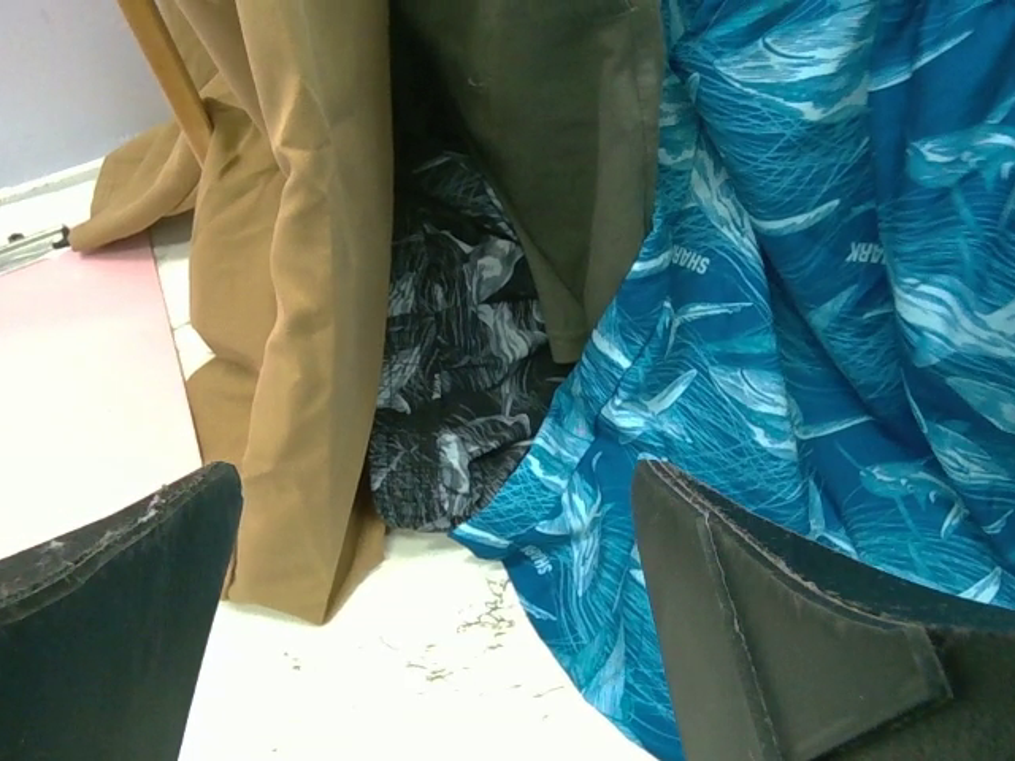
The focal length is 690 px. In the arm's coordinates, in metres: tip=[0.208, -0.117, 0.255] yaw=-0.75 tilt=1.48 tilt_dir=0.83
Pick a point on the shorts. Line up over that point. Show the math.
Shorts: at (873, 317)
Where the gripper would land: (511, 698)
Offset right in the image ~ 0.182 m
Offset up in the image ~ 0.138 m
Image right, in the arm's axes = (cos(yaw), sin(yaw)) = (cos(-0.75), sin(-0.75)) = (0.732, -0.682)
Image up, in the arm's axes = (-sin(yaw), cos(yaw)) = (0.682, 0.732)
Move = offset right * image right + offset up * image up = 0.182 * (0.732, -0.682) + 0.138 * (0.682, 0.732) = (0.227, -0.023) m
Goal = tip + move = (0.208, -0.117) + (0.227, -0.023) = (0.435, -0.140) m
Length of the move = sqrt(0.227**2 + (-0.023)**2) = 0.228 m
Lined up before the move (within 0.02 m)? 0.228 >= 0.02, so no
